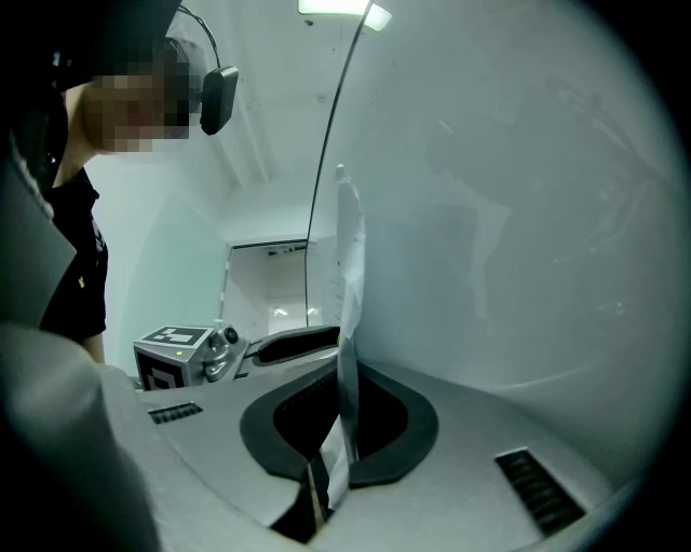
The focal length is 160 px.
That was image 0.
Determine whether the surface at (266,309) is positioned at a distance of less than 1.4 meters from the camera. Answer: No.
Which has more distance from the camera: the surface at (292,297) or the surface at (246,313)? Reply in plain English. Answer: The surface at (292,297) is the more distant one.
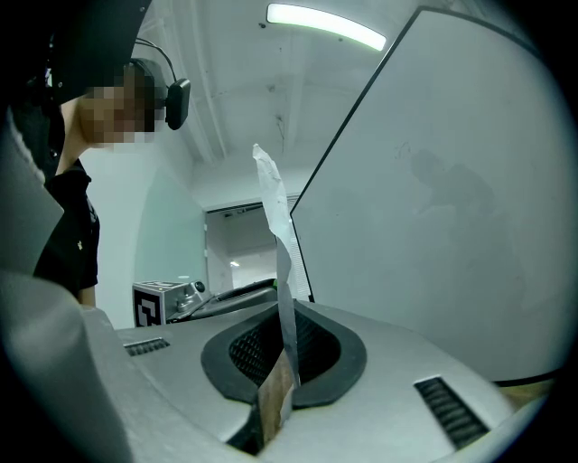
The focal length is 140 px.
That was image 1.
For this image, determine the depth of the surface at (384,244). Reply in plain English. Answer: 0.33 meters.
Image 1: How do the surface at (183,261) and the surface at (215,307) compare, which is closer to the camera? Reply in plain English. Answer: The surface at (215,307) sits closer.
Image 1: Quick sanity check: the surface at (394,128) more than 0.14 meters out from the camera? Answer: Yes.
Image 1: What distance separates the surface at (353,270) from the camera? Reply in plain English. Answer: The surface at (353,270) sits about 0.44 meters away.
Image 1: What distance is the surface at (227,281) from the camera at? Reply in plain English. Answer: Its depth is about 2.62 meters.
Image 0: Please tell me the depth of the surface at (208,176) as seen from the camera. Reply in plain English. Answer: Its depth is about 1.44 meters.
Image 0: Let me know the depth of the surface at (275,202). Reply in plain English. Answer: It's 1.84 meters away.
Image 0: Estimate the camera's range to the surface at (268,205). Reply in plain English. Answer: It's about 1.81 meters away.
